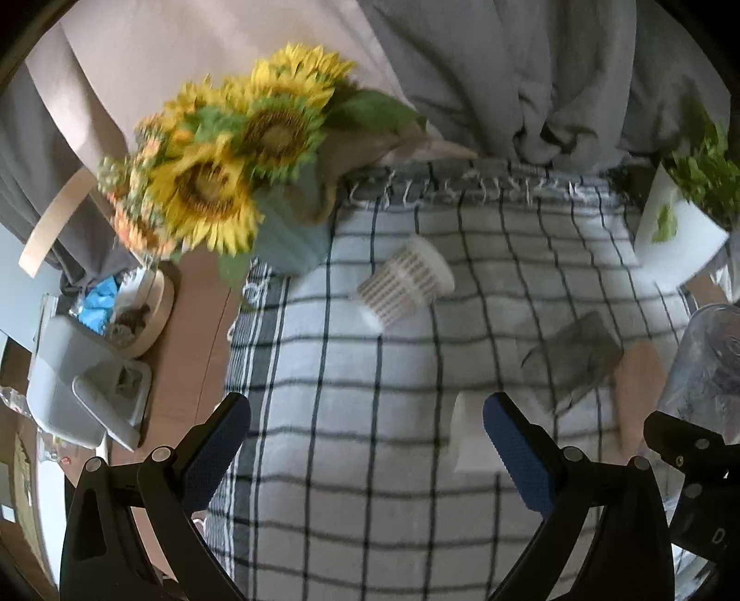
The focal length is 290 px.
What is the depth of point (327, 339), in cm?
31.6
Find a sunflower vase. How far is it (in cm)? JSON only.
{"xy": [287, 236], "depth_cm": 30.1}
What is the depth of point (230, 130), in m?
0.148
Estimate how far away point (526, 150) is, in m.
0.317
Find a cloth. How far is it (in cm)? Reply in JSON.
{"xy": [371, 509], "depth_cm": 21.8}
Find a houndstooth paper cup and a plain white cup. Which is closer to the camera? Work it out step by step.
Houndstooth paper cup: at (407, 282), depth ≈ 26.5 cm
Plain white cup: at (467, 439), depth ≈ 17.8 cm
Comparison: 17.8 < 26.5
Closer to the camera: plain white cup
